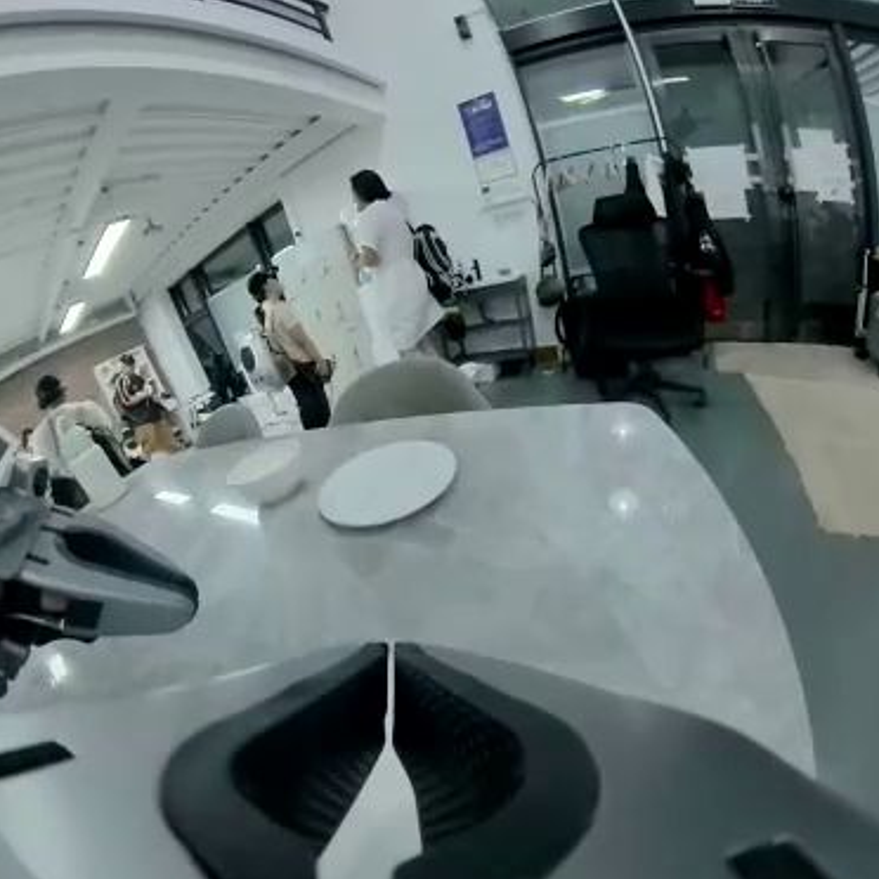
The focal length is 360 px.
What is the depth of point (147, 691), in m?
0.231
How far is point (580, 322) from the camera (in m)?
2.394
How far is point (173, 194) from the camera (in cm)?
267.6
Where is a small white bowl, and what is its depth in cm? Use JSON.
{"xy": [268, 476], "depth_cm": 40.3}
